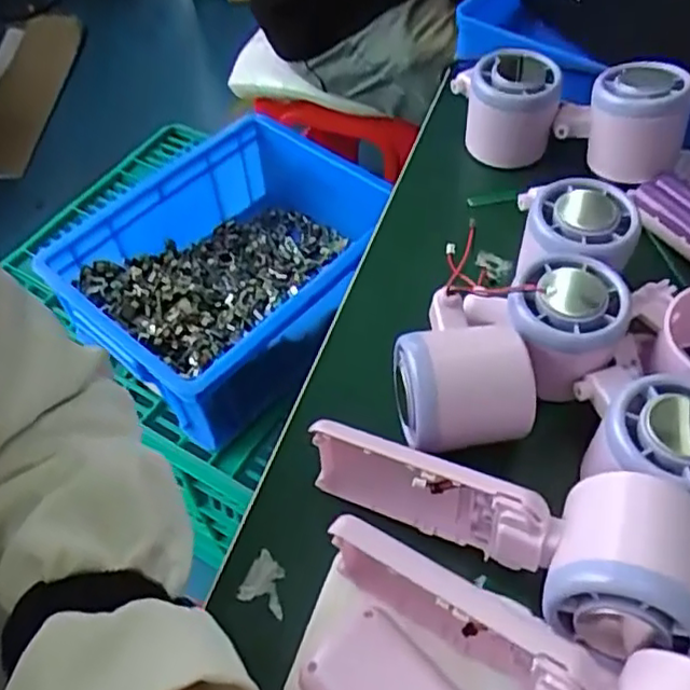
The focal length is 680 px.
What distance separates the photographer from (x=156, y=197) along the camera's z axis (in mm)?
785

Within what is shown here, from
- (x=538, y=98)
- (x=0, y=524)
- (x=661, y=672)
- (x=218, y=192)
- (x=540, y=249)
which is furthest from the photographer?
(x=218, y=192)

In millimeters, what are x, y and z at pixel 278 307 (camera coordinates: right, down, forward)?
(-68, -38, 707)

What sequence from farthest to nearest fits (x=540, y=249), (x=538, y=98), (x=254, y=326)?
(x=254, y=326) → (x=538, y=98) → (x=540, y=249)

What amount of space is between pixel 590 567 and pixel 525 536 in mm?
30

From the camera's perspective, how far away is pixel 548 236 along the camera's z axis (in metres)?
0.34

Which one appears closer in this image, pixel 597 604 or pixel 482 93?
pixel 597 604

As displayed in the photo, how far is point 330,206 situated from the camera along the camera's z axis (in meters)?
0.81

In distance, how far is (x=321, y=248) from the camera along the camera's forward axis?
2.716 ft

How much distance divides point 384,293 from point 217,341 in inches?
10.17

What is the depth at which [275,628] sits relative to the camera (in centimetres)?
29.2

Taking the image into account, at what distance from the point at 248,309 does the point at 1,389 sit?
1.338 feet

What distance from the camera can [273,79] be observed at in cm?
97.0

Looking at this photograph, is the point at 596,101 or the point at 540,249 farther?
the point at 596,101

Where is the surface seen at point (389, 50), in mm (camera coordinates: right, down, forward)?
(51, -339, 787)

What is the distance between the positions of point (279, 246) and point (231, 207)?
89 millimetres

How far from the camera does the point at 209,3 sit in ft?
5.71

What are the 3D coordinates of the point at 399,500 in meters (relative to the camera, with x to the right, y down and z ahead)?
(0.025, 0.070, 0.309)

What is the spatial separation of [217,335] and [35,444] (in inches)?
14.32

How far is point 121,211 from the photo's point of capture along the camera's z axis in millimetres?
756

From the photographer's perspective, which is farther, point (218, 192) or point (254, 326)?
point (218, 192)

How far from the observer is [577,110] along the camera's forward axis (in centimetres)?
41.5

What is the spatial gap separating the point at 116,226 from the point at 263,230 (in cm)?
17.8
